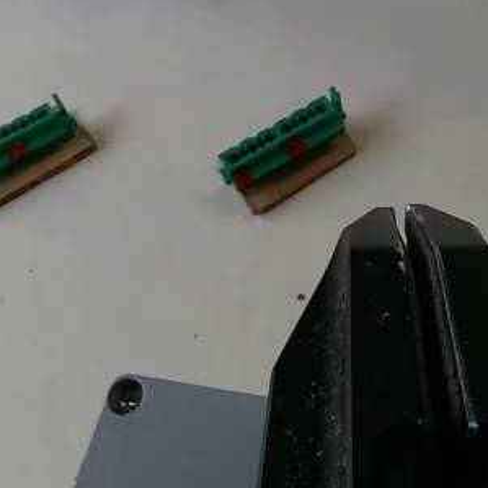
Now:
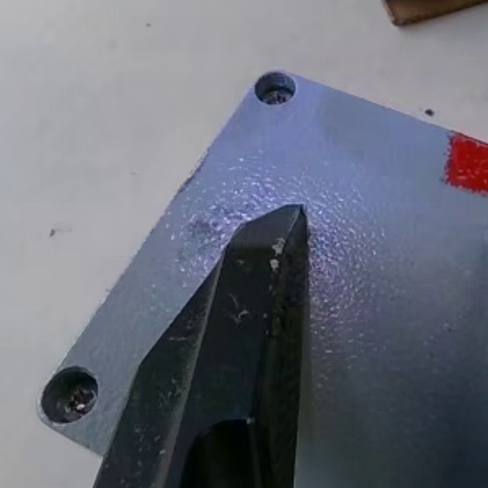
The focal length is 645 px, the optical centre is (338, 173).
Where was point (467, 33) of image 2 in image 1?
[321, 205]
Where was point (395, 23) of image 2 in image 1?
[255, 213]
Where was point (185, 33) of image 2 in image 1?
[65, 271]
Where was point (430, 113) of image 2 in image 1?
[300, 298]
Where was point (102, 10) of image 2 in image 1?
out of view
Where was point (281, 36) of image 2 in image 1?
[154, 252]
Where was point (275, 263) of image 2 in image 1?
out of view
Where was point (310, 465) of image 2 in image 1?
out of view
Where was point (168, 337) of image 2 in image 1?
on the gripper
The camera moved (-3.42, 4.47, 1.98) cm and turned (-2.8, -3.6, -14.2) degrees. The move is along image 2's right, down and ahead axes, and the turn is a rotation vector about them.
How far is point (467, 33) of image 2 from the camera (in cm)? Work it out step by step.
Match in image 1: (321, 205)
Lens distortion: small
Corrected for the turn = (321, 205) rotated by (2.8, 3.6, 14.2) degrees = (358, 174)
Parallax in y = 174 - 33 = 141 px
Pixels from centre = 174 - 173 = 1 px
Depth = (focal length * move down - pixels from centre * move ahead) / parallax = (645 * 4.47 - 1 * 1.98) / 141 = (2883.15 - 1.98) / 141 = 2881.17 / 141 = 20.4 cm
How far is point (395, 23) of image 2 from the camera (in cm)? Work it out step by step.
Match in image 1: (255, 213)
Lens distortion: small
Corrected for the turn = (255, 213) rotated by (2.8, 3.6, 14.2) degrees = (292, 165)
Parallax in y = 165 - 23 = 142 px
Pixels from centre = 165 - 173 = -8 px
Depth = (focal length * move down - pixels from centre * move ahead) / parallax = (645 * 4.47 - (-8) * 1.98) / 142 = (2883.15 - (-15.84)) / 142 = 2898.99 / 142 = 20.4 cm
